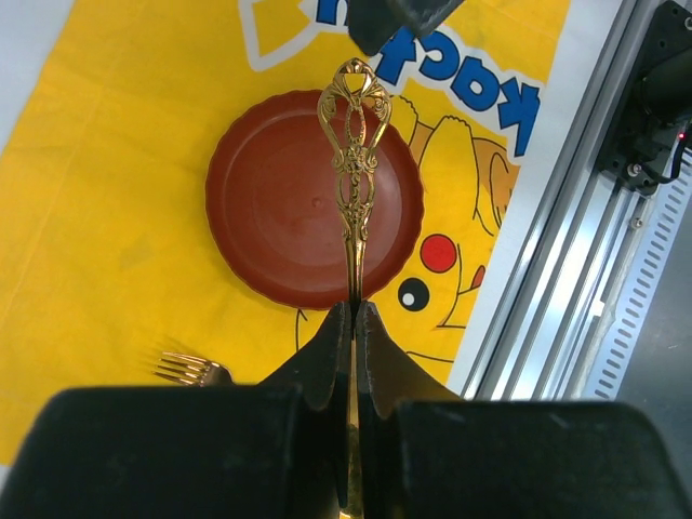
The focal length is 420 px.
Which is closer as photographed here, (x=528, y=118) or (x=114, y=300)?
(x=114, y=300)

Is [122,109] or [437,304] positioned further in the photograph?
[437,304]

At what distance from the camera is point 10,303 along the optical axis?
301mm

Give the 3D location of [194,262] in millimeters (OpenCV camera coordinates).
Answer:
(-123, 2, 330)

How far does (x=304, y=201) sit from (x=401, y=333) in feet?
0.461

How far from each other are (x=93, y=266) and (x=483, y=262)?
1.061 ft

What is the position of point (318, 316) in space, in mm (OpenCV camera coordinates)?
(-27, 46, 351)

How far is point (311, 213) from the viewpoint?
35.0 cm

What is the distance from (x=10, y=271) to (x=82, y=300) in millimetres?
52

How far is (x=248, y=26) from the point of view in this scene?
13.48 inches

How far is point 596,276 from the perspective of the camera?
0.415 metres

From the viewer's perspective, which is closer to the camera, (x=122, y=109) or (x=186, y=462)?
(x=186, y=462)

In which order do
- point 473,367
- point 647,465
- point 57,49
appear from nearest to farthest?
point 647,465 → point 57,49 → point 473,367

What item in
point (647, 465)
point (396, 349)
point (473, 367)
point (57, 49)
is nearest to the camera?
point (647, 465)

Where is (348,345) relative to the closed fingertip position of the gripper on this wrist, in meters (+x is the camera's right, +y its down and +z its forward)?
(-0.002, 0.002, -0.045)

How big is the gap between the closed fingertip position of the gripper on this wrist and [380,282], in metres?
0.199

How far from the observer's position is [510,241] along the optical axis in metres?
0.396

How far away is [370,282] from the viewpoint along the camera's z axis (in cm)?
35.1

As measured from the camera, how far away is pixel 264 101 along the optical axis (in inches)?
12.87

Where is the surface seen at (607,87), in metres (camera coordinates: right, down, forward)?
(0.258, -0.175, 0.422)

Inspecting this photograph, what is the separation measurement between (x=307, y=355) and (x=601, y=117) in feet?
1.463

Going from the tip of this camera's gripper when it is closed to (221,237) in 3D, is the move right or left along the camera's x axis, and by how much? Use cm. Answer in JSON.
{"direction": "left", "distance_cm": 10.1}

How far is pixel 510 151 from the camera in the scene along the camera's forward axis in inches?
15.59

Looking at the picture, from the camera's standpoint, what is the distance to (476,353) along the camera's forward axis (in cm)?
38.6

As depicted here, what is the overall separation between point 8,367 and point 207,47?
282 mm

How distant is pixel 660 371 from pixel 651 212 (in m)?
0.164

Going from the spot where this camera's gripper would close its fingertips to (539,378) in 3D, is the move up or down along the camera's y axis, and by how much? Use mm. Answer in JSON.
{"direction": "down", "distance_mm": 94}
